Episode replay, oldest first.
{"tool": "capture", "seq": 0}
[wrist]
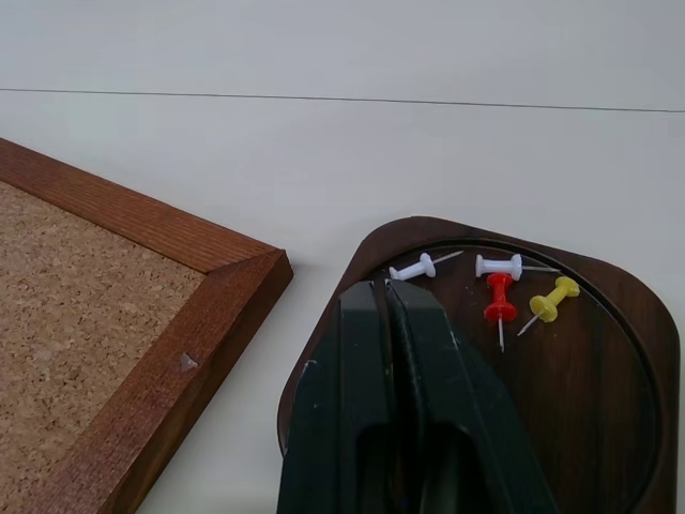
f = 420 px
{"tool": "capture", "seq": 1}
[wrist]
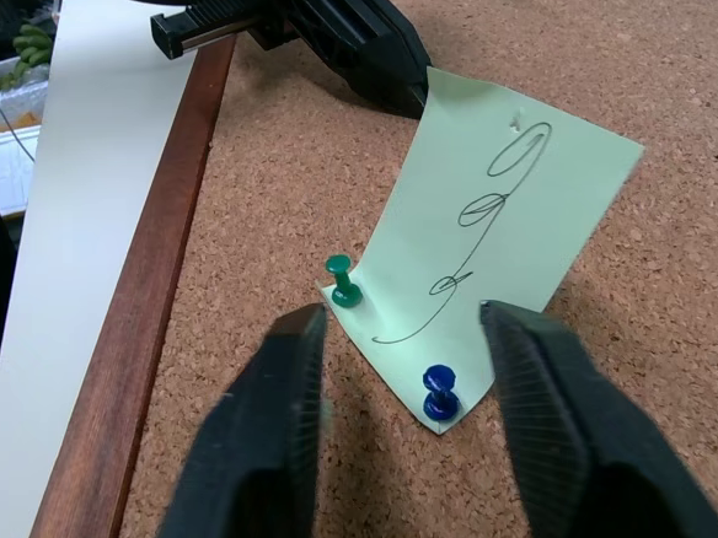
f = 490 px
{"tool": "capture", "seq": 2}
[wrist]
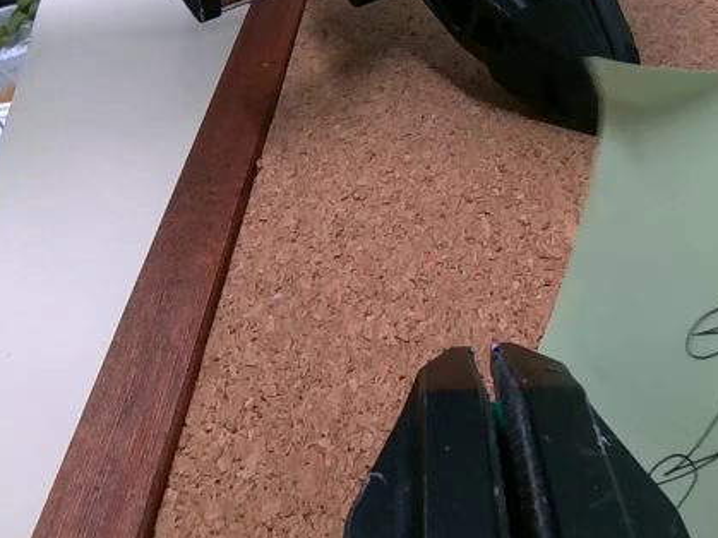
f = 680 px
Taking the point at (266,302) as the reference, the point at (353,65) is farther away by 6.0 cm.
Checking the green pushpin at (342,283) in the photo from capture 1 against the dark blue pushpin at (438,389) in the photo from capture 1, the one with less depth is the dark blue pushpin.
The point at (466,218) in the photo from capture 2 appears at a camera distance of 13.9 cm.
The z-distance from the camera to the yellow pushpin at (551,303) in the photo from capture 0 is 12.7 cm.
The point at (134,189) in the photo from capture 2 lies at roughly 18.4 cm from the camera.
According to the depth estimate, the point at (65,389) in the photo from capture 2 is 13.7 cm from the camera.
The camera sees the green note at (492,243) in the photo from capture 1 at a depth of 10.9 cm.
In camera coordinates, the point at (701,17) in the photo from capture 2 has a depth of 17.7 cm.
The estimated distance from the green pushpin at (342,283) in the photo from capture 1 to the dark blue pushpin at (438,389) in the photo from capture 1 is 4.0 cm.
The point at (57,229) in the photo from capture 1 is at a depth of 18.2 cm.
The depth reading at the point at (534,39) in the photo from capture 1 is 21.3 cm.
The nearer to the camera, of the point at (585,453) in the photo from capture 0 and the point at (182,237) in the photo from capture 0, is the point at (585,453) in the photo from capture 0.
